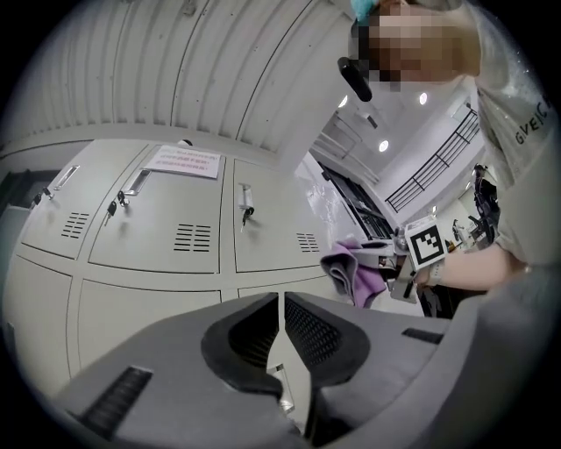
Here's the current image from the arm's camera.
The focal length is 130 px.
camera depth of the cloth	23 cm
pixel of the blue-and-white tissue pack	blue-and-white tissue pack not found
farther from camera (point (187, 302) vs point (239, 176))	point (239, 176)
